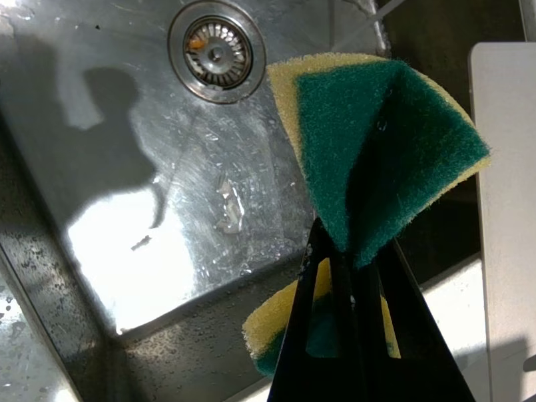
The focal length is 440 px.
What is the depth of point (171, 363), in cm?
41.1
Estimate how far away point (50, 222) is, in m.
0.439
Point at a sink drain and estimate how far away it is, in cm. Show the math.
Pixel: (217, 52)
Edges: (169, 51), (264, 51)
Span in the image = 264 - 169 = 95 px
True span ~ 11.3 cm
Depth = focal length * true span / span in the image = 440 * 11.3 / 95 = 52.3 cm
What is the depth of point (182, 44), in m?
0.489
